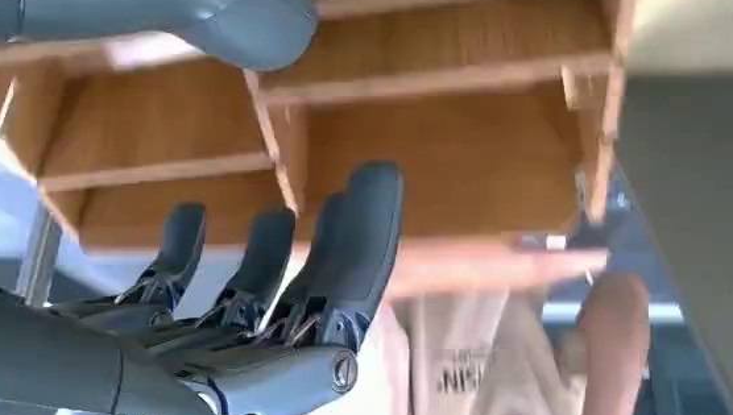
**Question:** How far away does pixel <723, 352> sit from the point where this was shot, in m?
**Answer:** Around 0.194 m.

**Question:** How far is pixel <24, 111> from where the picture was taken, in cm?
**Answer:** 21.1 cm from the camera.

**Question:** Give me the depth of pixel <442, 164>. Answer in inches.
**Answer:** 8.5 in from the camera.

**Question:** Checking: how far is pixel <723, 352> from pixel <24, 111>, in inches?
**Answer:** About 10.3 in, straight-line.

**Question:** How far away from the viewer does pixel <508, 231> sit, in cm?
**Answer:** 20.0 cm, roughly.

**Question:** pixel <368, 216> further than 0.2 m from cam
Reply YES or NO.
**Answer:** NO

